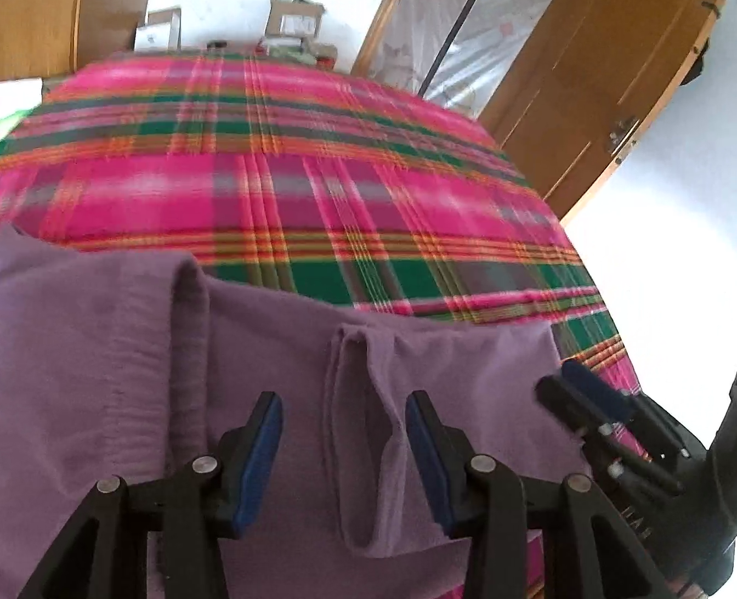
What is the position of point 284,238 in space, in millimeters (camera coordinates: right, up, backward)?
(-57, 43, -226)

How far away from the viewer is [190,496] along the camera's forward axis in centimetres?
5.8

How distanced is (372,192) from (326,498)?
0.833 ft

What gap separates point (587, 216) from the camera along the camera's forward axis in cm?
125.3

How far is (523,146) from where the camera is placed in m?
1.412

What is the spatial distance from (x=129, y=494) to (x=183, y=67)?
1.708 ft

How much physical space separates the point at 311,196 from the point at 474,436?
21.2cm

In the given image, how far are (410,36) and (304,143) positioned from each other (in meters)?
1.505

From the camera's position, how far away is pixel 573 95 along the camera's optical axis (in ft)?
3.503

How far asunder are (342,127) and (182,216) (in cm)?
23.7

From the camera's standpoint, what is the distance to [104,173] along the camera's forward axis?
0.638 feet

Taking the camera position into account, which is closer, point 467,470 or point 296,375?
point 467,470

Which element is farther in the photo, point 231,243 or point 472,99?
point 472,99

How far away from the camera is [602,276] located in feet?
3.887

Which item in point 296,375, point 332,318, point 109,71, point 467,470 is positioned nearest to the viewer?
point 467,470

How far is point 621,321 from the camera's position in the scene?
1.087m

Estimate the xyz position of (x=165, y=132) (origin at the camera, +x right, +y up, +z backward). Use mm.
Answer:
(-187, 160, -247)

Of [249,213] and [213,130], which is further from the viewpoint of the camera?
[213,130]

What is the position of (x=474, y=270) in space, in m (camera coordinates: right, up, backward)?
(0.095, 0.026, -0.291)

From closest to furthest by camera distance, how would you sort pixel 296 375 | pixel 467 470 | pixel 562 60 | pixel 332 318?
pixel 467 470, pixel 296 375, pixel 332 318, pixel 562 60

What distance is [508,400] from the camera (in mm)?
203

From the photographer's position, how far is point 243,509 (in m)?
0.062

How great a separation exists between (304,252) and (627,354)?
0.419m
